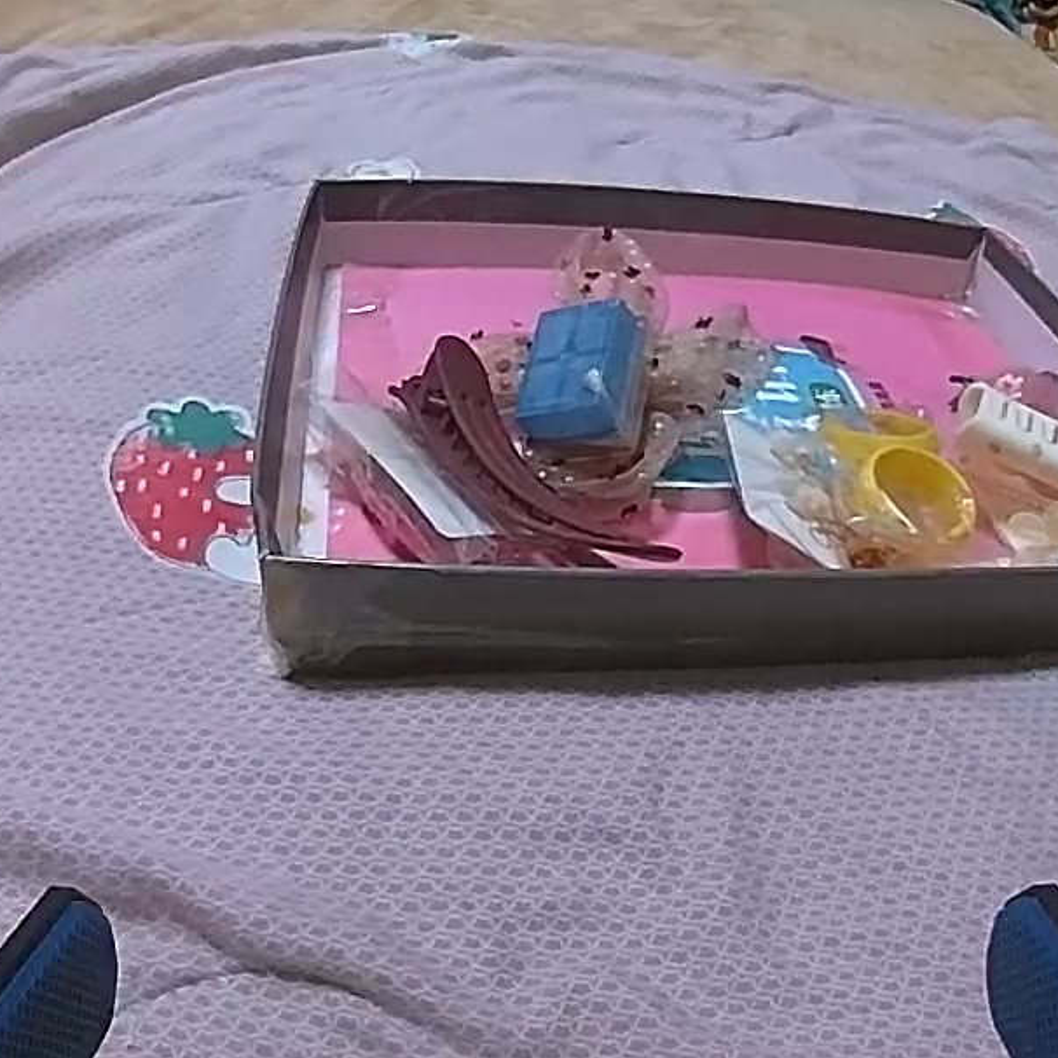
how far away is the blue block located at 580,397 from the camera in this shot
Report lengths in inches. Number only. 12
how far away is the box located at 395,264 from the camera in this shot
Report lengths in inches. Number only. 17
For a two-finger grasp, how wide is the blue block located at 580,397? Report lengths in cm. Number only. 4
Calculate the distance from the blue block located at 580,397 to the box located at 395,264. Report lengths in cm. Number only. 16
